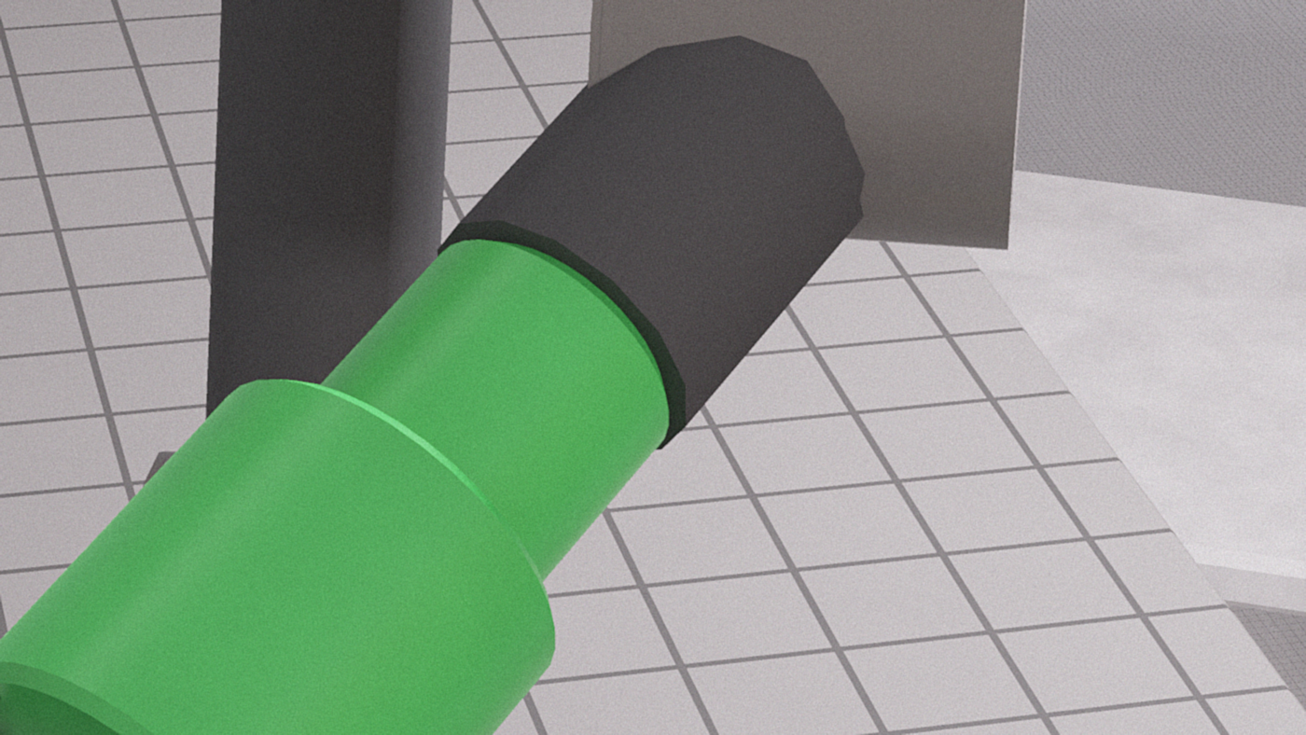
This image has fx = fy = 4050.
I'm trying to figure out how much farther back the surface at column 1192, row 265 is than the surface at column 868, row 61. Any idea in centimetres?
161.4 centimetres.
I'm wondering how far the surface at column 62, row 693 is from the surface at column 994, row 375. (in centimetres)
75.6 centimetres.
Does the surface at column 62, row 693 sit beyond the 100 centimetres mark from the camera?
No.
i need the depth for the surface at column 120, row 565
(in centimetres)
55.4 centimetres.
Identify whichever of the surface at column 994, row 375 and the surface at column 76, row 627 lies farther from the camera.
The surface at column 994, row 375.
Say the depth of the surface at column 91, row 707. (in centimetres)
53.7 centimetres.
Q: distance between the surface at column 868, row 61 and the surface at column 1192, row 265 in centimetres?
163.6 centimetres.
